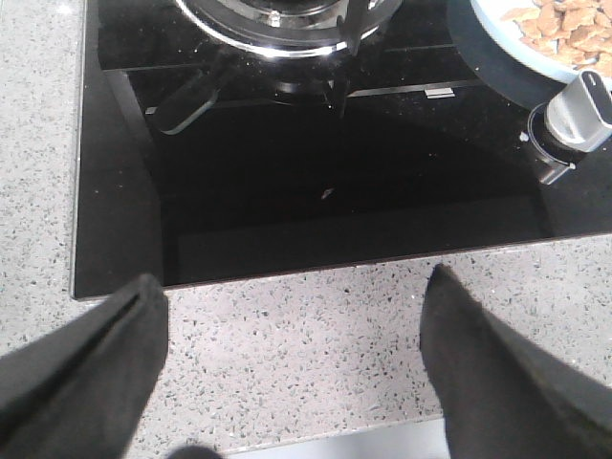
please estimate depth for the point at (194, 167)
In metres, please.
0.292 metres

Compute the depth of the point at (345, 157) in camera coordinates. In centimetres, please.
30.2 centimetres

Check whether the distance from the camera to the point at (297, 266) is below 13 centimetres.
no

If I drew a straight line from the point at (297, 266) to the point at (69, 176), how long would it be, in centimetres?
14.9 centimetres

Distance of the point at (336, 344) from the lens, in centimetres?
25.4 centimetres

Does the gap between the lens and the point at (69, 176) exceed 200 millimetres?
yes

